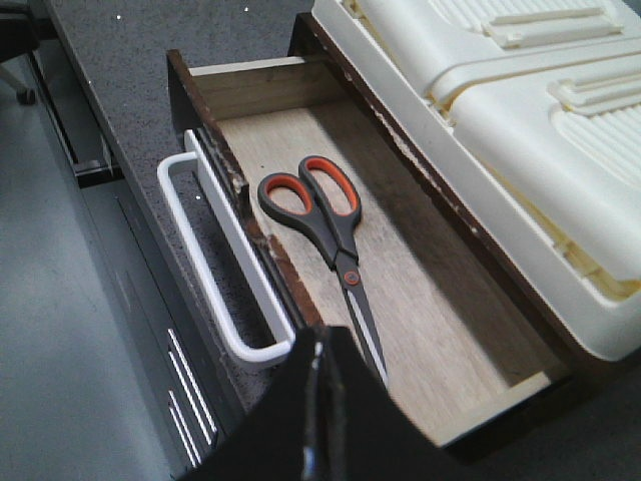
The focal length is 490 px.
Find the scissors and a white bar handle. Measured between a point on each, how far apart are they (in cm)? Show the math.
Scissors: at (328, 227), depth: about 36.4 cm
White bar handle: at (252, 358), depth: about 25.9 cm
Offset in the image plane: about 8.0 cm
Depth offset = 36.4 - 25.9 = 10.5 cm
Straight-line distance = sqrt(offset in the image plane^2 + depth offset^2) = sqrt(8.0^2 + 10.5^2) = 13.2 cm
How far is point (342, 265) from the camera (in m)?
0.34
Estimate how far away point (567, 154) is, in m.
0.25
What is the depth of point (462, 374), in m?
0.32
